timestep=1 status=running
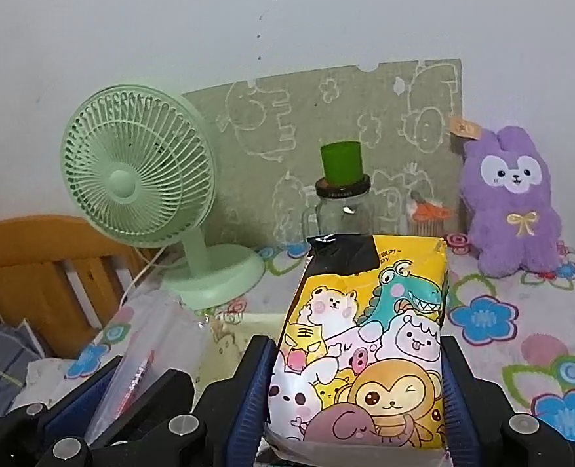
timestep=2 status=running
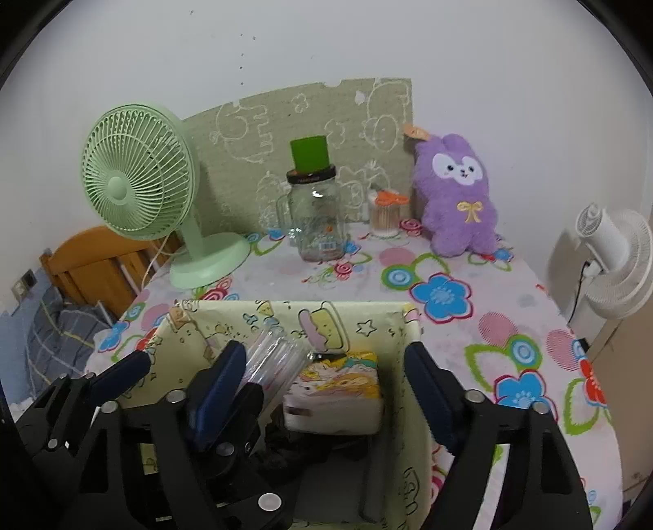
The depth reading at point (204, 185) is 46.7 cm.
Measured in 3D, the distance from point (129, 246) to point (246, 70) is 52.2 cm.
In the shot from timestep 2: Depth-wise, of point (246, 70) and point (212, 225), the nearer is point (246, 70).
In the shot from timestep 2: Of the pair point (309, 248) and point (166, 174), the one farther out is point (309, 248).
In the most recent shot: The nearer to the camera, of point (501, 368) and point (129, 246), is point (501, 368).
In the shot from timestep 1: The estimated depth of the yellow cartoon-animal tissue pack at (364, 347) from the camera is 10.3 cm.
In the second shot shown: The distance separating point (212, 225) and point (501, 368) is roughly 58.4 cm.
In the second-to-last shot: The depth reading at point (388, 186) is 62.4 cm.
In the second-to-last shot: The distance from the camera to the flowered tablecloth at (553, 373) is 31.2 cm.
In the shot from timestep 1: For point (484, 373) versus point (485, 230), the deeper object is point (485, 230).
